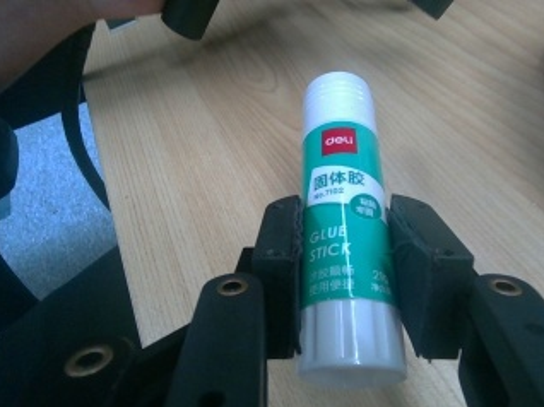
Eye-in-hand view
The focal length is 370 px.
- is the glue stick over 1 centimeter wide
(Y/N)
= Y
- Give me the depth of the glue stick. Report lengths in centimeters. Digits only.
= 7.5
